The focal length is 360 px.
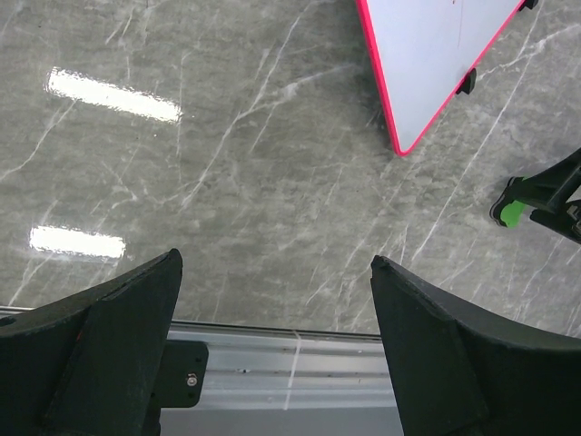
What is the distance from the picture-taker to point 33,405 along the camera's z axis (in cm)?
6.7

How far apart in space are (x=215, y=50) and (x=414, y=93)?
0.201 meters

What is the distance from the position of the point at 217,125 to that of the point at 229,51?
7.4 cm

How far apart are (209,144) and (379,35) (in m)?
0.185

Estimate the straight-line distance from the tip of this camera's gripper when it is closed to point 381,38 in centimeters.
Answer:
21.6

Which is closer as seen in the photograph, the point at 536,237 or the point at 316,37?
the point at 316,37

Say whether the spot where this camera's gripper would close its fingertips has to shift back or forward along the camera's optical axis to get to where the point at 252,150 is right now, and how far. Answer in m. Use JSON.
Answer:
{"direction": "forward", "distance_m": 0.223}

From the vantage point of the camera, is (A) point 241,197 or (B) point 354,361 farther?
(B) point 354,361

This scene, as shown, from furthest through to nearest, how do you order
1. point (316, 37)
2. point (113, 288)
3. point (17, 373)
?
1. point (316, 37)
2. point (113, 288)
3. point (17, 373)

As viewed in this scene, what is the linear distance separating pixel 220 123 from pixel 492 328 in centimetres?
32.7

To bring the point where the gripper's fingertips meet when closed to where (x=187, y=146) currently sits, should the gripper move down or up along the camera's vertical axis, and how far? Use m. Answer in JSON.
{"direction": "up", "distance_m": 0.090}

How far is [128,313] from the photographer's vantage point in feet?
0.335

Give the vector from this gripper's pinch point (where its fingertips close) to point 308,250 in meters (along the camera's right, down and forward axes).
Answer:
(0.028, 0.017, 0.261)

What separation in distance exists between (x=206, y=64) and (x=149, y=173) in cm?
12.0

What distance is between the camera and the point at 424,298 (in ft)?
0.316

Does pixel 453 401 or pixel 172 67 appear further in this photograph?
pixel 172 67

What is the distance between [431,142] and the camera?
0.448 m

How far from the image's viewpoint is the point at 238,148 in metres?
0.367

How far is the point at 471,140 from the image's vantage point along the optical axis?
470 mm

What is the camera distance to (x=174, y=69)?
0.337 m

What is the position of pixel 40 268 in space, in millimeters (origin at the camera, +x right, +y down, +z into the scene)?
(-228, 44, 322)

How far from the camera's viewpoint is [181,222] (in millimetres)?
359

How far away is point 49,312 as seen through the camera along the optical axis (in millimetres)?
84

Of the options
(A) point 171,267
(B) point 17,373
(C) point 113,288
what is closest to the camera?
(B) point 17,373

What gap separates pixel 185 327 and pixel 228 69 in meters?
0.269

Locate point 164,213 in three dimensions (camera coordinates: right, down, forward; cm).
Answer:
(-12.3, -0.7, 35.2)

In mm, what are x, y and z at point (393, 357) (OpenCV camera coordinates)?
(35, 46, 120)
